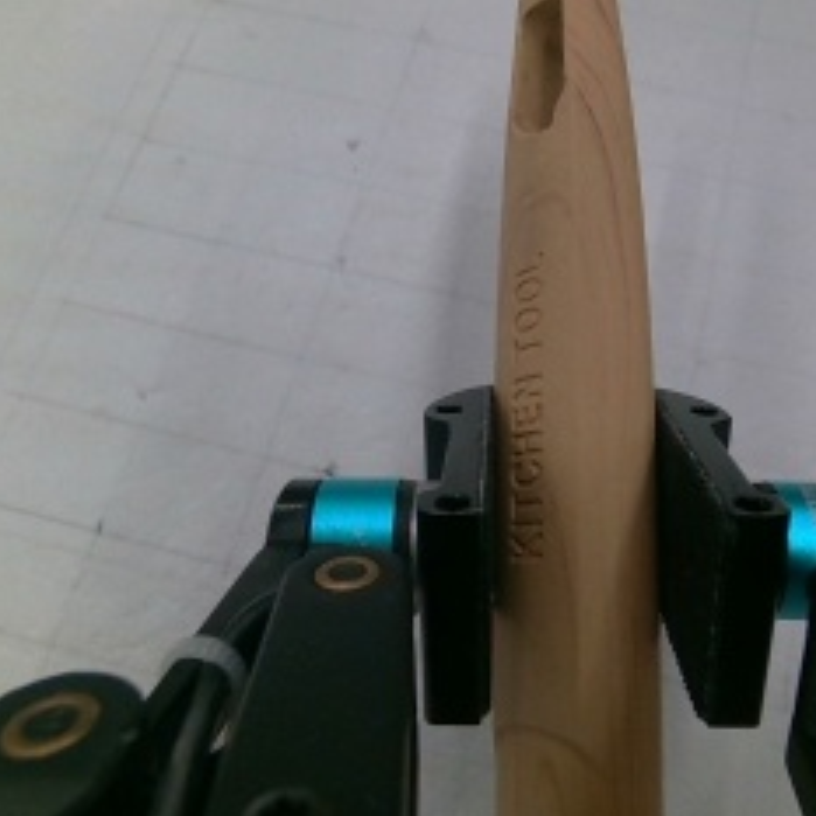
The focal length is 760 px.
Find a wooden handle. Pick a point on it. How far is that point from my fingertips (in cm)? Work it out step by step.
Where the fingertips would meet: pixel (562, 467), depth ≈ 11.4 cm
Wooden handle: pixel (576, 583), depth ≈ 7.8 cm
Forward = object depth − fingertip depth = 7.8 − 11.4 = -3.6 cm
Right of the fingertips ≈ -0.2 cm
Down from the fingertips ≈ 1.0 cm
Straight-line distance = √(forward² + right² + down²) = √((-3.6)² + (-0.2)² + 1.0²) = 3.7 cm
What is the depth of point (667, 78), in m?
0.16
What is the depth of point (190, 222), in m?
0.15
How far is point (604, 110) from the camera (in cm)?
9.2
